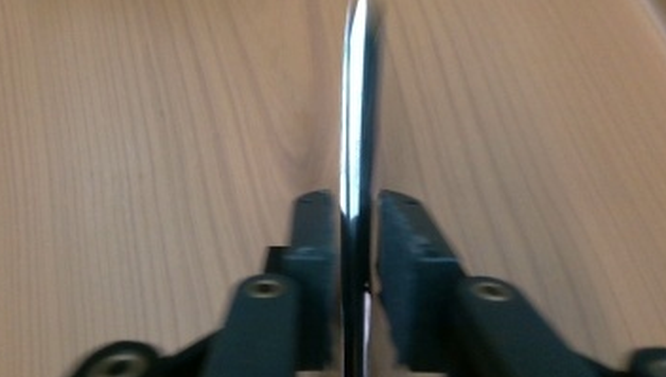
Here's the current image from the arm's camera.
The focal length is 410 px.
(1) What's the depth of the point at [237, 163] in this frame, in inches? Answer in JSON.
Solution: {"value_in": 5.3}
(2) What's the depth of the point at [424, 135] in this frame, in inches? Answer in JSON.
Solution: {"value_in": 5.5}
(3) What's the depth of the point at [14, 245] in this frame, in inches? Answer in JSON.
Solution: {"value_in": 4.9}
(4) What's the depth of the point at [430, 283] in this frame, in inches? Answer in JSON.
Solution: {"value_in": 2.8}
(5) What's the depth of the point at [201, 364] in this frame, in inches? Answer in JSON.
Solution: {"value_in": 2.4}
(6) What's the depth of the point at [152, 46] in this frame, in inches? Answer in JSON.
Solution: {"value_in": 5.8}
